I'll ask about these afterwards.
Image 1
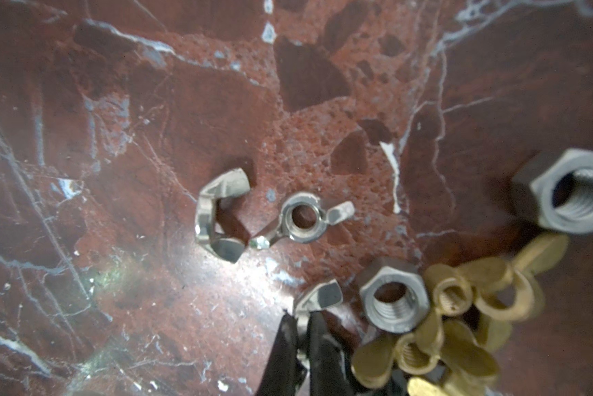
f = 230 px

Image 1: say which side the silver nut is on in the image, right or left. right
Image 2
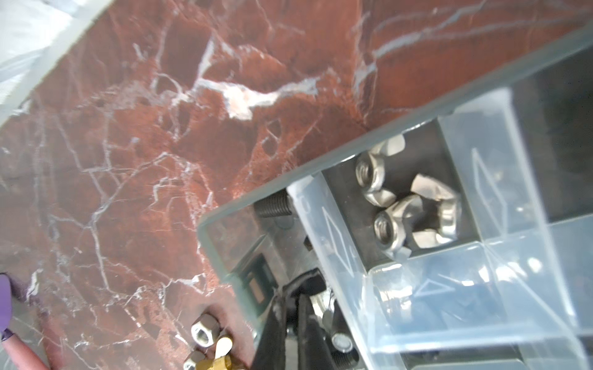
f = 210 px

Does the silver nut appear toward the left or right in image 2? left
